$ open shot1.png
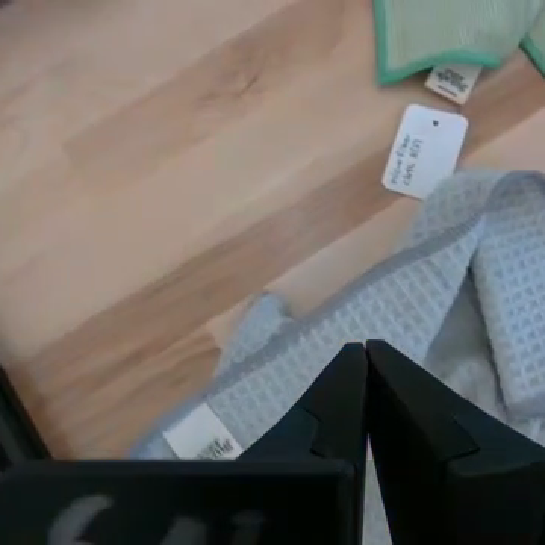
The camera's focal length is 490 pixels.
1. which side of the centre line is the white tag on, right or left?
Right.
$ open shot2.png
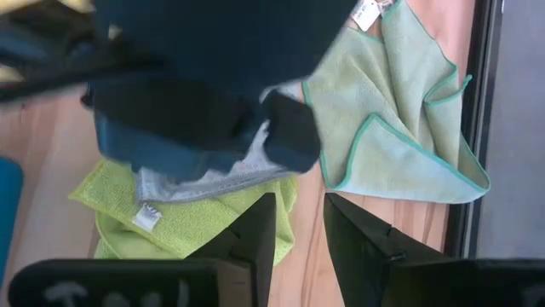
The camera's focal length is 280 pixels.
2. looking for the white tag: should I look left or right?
Left.
